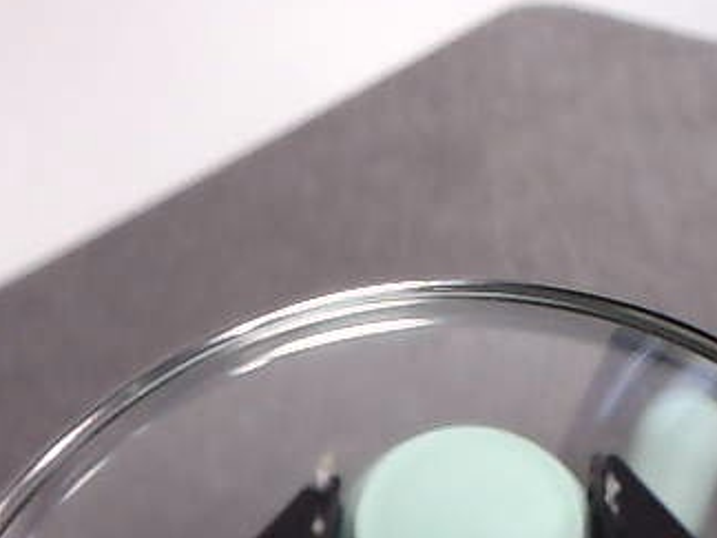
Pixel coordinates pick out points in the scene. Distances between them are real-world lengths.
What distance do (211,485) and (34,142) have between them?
48.3cm

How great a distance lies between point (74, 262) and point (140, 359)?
0.111 m

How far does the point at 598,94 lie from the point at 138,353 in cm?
39.6

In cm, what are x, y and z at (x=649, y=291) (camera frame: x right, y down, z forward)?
(16.6, 1.3, 56.2)

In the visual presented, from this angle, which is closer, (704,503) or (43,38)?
(704,503)

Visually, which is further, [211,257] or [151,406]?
[211,257]

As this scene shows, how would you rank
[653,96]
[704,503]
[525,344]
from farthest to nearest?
[653,96] → [525,344] → [704,503]

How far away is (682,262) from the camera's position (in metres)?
0.579

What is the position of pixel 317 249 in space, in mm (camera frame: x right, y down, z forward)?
(-25, -12, 624)

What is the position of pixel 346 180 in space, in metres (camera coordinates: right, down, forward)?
(-0.008, -0.060, 0.685)

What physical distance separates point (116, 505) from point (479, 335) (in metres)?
0.068

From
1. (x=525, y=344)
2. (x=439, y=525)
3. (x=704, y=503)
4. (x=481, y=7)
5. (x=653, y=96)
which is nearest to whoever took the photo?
(x=439, y=525)

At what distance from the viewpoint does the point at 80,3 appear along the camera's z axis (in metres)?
0.600

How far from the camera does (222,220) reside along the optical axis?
659 mm

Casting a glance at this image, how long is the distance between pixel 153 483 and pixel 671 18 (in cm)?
107.4

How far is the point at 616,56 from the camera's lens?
2.615 ft

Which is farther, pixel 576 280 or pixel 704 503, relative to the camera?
pixel 576 280

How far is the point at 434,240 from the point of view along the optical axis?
61.9cm

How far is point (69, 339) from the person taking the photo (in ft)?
1.895

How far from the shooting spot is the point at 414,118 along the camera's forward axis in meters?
0.745

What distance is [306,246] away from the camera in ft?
2.058

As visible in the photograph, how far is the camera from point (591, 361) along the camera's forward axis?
7.02 inches

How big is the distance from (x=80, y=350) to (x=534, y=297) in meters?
0.424
